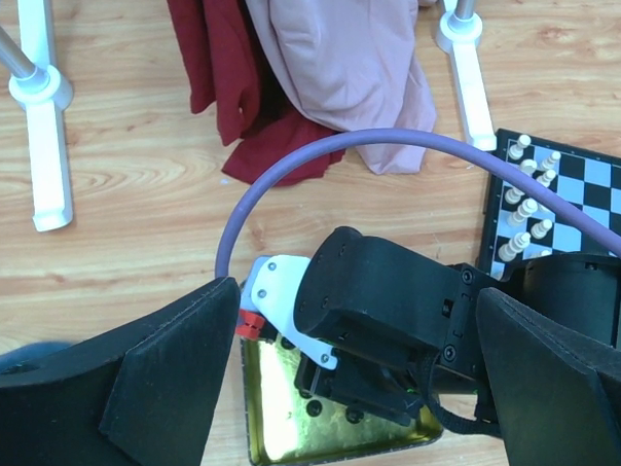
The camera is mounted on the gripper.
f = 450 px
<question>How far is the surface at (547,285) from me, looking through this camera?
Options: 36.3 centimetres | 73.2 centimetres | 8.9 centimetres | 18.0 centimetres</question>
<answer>18.0 centimetres</answer>
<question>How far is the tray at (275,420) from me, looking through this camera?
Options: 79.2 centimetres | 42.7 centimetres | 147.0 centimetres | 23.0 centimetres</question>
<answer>42.7 centimetres</answer>
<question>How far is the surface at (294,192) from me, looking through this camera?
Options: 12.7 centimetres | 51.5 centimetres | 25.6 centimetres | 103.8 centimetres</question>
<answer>51.5 centimetres</answer>
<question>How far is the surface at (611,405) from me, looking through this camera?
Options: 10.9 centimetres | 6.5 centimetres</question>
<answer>6.5 centimetres</answer>
